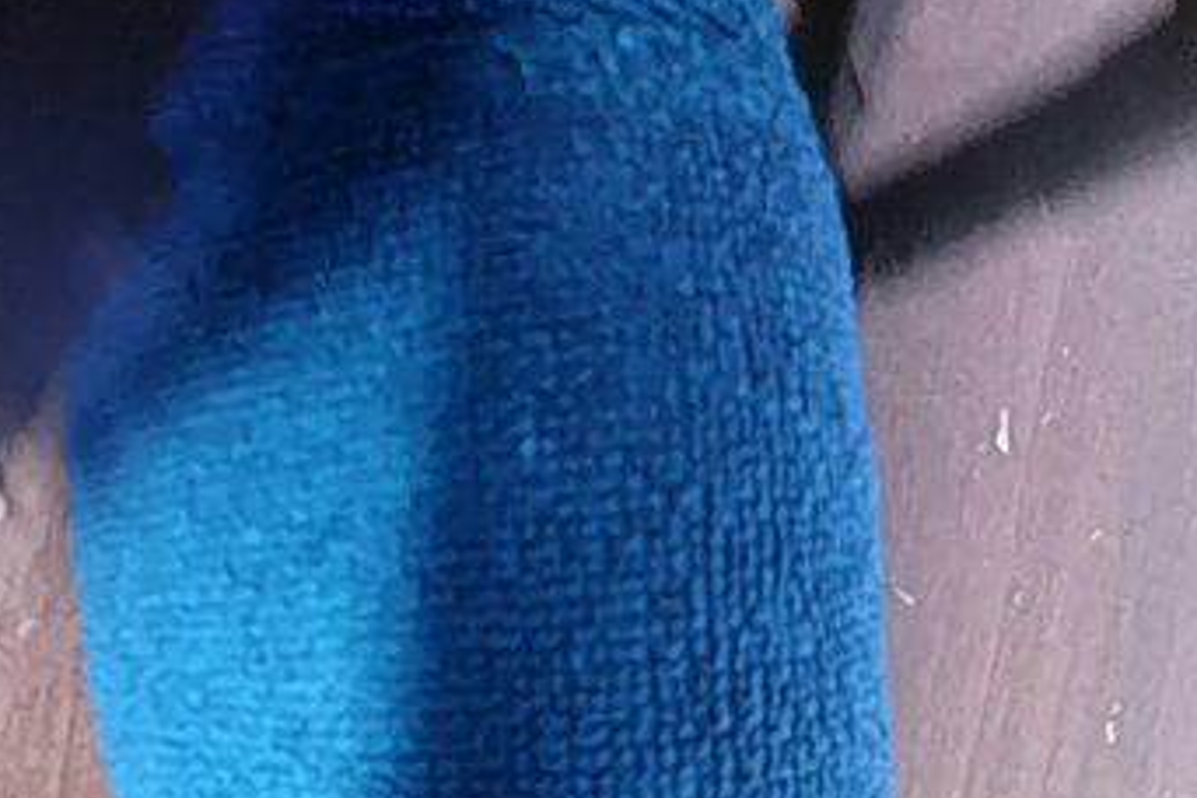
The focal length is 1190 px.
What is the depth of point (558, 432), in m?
0.065
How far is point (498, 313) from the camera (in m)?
0.066
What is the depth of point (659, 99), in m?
0.070
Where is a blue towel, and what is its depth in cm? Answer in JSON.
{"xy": [484, 579], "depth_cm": 6.4}
